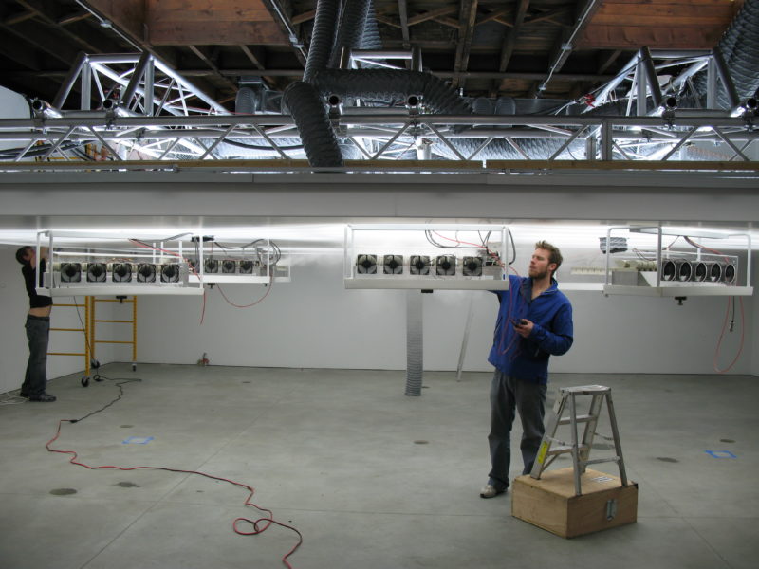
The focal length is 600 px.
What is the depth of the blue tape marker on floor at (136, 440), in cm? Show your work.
Edge pixels: (122, 440), (152, 440)
Real size ≈ 27.0 cm
Size in pixels = 152 − 122 = 30 px
Distance = focal length × real size / size in pixels = 600 × 27.0 / 30 = 540.0 cm
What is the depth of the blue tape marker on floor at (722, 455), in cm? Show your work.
Edge pixels: (706, 454), (735, 455)
Real size ≈ 24.9 cm
Size in pixels = √((735 − 706)² + (455 − 454)²) = 29 px
Distance = focal length × real size / size in pixels = 600 × 24.9 / 29 = 515.2 cm
